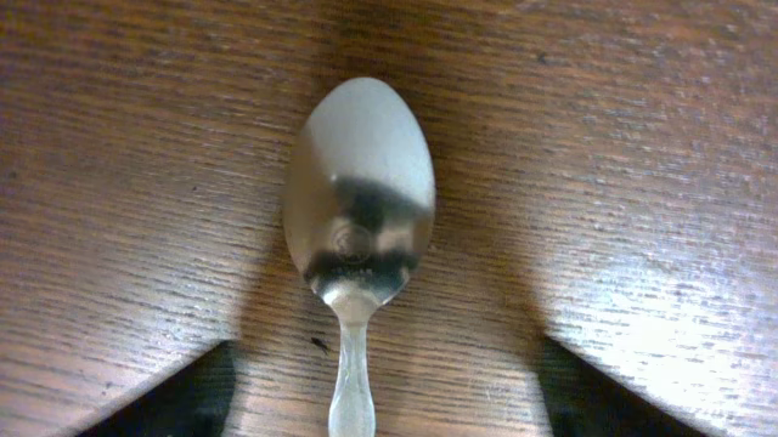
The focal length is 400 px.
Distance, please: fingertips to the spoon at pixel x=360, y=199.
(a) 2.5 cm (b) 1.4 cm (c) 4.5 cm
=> c
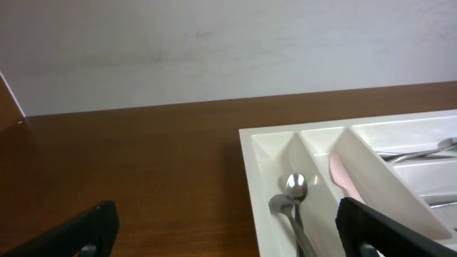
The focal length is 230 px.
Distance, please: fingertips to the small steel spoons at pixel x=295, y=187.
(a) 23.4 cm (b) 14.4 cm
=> a
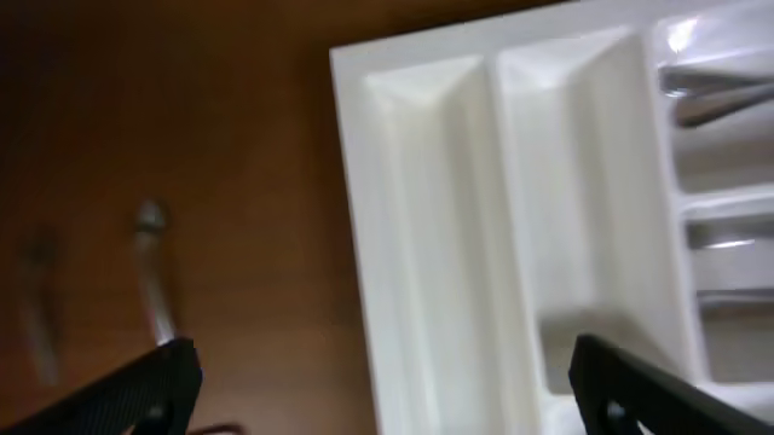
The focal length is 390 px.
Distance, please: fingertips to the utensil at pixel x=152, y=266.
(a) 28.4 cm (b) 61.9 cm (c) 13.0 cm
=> a
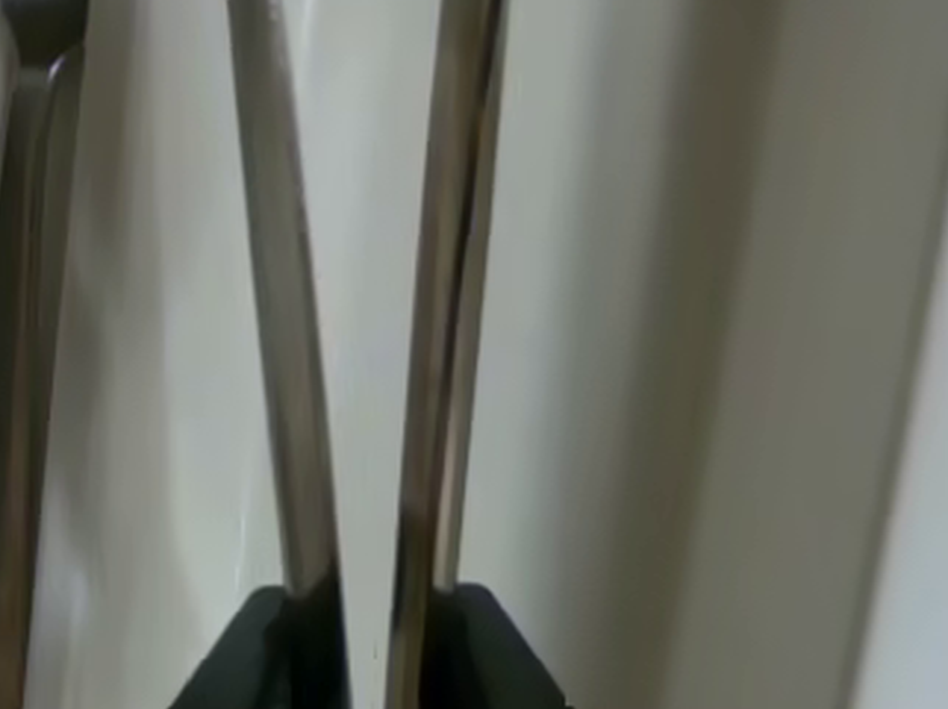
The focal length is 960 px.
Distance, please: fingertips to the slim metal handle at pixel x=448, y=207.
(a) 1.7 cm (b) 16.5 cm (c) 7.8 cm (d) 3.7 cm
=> c
